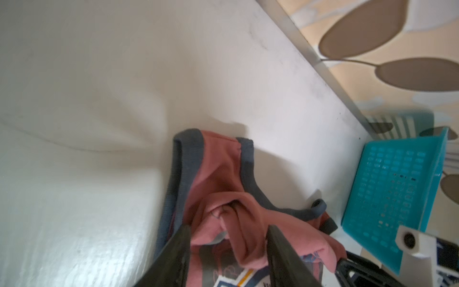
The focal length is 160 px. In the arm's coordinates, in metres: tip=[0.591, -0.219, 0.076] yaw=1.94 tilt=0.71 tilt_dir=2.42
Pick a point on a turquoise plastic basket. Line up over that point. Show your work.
Turquoise plastic basket: pixel (400, 165)
Where the gripper would land: (203, 212)
Offset right in the picture ≈ 0.368 m
Offset up in the picture ≈ -0.019 m (as if seen from straight overhead; perspective puts the point's pixel above the landing spot)
Picture right, in the arm's axes = (cos(yaw), sin(yaw)) = (cos(1.94), sin(1.94)) = (-0.361, 0.933)
Picture up, in the arm's axes = (-sin(yaw), cos(yaw)) = (-0.933, -0.361)
Move = offset right * picture right + offset up * picture up = 0.368 * (-0.361, 0.933) + (-0.019) * (-0.933, -0.361) = (-0.115, 0.350) m
Goal = tip + move = (0.591, -0.219) + (-0.115, 0.350) = (0.476, 0.131) m
Distance to move = sqrt((-0.115)^2 + 0.350^2) = 0.368 m
Lined up already (within 0.02 m)? 0.368 >= 0.02, so no
